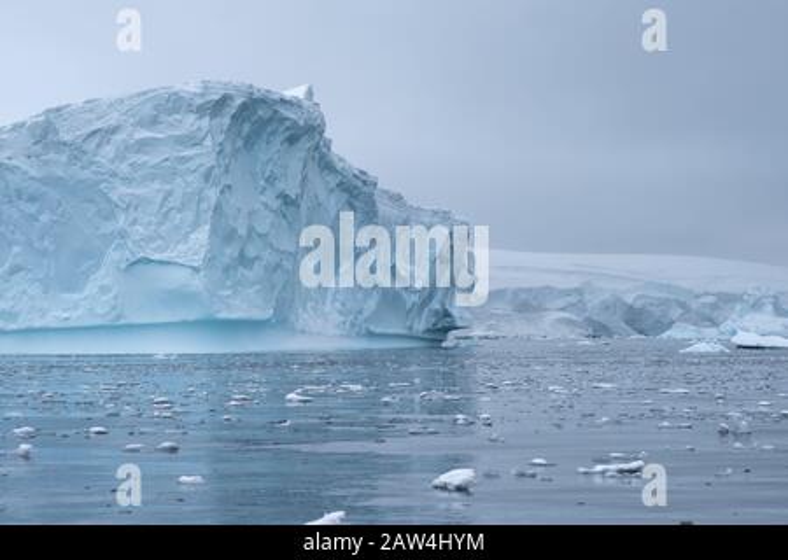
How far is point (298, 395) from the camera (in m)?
17.73
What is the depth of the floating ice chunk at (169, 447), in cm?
1131.6
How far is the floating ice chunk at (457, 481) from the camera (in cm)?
881.2
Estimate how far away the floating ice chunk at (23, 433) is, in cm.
1273.4
